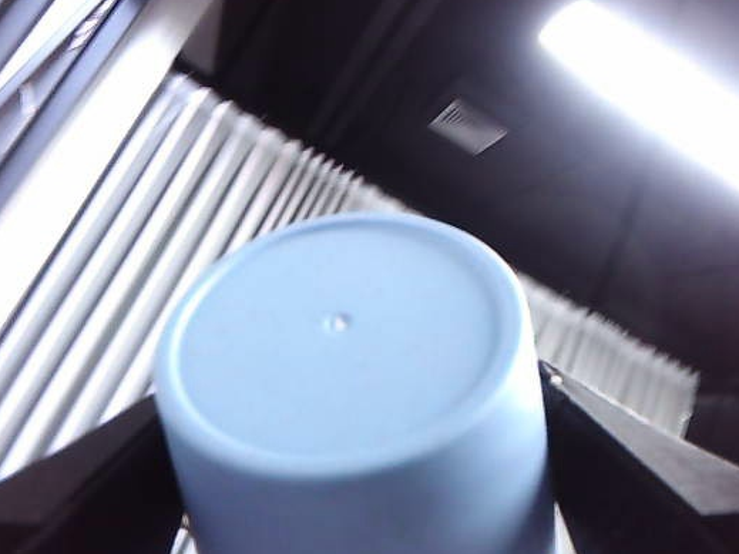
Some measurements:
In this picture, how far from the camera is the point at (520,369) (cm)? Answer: The depth is 9 cm.
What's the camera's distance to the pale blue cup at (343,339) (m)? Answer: Close to 0.09 m.
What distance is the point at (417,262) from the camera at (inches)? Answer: 4 in, roughly.
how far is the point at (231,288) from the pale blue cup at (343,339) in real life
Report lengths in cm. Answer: approx 2 cm
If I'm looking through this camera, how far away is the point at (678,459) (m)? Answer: 0.09 m, roughly.
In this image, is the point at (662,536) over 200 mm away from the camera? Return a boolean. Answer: false
